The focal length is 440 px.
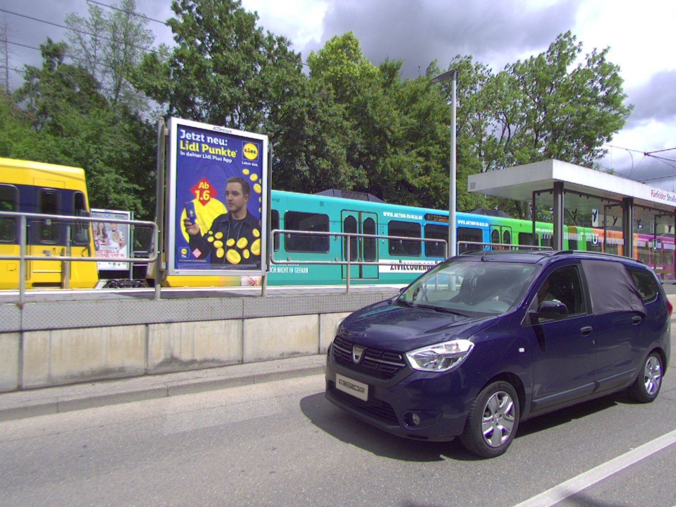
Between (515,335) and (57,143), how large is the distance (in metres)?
16.5

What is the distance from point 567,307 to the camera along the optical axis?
417 cm

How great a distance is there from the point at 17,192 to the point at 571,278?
12273 mm

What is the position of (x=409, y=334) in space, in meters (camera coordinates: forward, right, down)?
(4.22, 0.68, 0.74)

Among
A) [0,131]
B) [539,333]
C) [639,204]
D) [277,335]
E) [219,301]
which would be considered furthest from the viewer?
[0,131]

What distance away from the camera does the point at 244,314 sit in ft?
19.0

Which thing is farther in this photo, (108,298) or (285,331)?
(285,331)

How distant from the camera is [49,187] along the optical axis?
9241mm

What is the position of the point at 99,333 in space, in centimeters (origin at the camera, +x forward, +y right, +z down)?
(482, -263, 85)

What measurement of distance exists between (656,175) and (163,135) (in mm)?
24568

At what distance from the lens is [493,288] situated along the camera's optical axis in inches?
223

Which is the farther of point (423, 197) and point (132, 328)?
point (423, 197)

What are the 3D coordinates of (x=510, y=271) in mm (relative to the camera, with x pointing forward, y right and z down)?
(5002, 1922, 190)

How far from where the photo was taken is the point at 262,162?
610 centimetres

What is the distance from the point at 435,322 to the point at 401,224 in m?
14.3

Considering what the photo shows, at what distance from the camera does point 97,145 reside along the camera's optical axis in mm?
15474

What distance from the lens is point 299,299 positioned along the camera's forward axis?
6271mm

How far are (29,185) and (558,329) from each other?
32.6 feet

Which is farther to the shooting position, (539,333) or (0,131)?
(0,131)

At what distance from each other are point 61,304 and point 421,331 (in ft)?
12.2

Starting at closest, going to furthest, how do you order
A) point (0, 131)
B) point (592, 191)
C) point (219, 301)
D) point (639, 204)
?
point (219, 301) → point (592, 191) → point (639, 204) → point (0, 131)

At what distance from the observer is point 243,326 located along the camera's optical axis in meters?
5.80

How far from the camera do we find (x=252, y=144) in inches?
237
